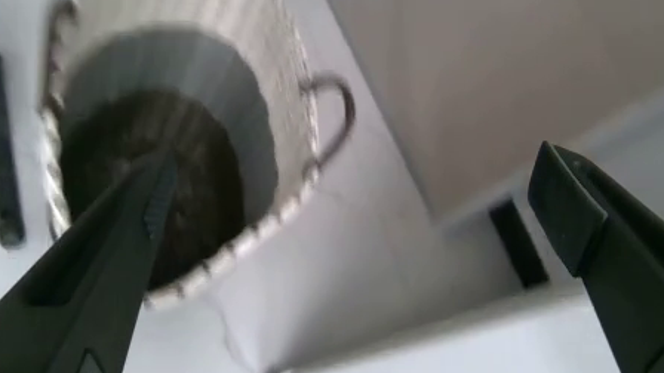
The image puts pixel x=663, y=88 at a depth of 33.9 inches.
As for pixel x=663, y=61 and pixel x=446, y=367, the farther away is pixel x=663, y=61.
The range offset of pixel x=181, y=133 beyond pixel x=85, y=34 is 13.5 inches.
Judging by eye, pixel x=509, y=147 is 42.8 inches from the camera.
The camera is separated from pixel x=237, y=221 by 34.6 inches.
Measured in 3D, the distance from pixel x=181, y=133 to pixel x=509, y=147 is 28.0 inches.
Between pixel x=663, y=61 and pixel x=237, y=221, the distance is 32.0 inches.
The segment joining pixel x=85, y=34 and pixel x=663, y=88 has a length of 37.4 inches.
